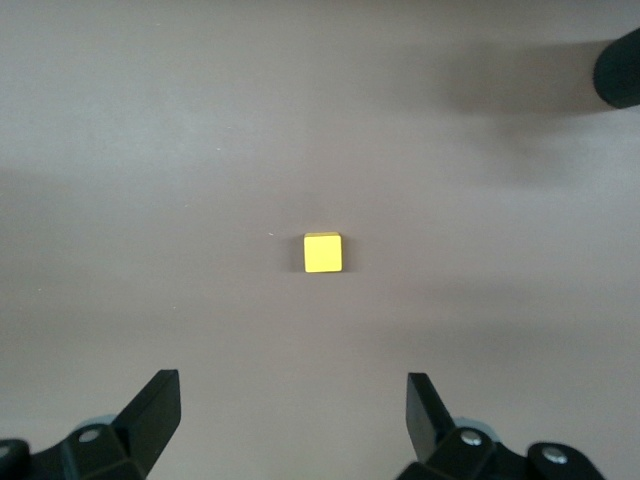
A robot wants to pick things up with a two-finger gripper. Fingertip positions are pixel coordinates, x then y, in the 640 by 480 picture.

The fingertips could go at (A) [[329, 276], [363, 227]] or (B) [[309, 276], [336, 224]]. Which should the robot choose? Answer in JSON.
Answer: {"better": "B", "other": "slips"}

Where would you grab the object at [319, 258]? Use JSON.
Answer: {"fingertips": [[299, 250], [347, 250]]}

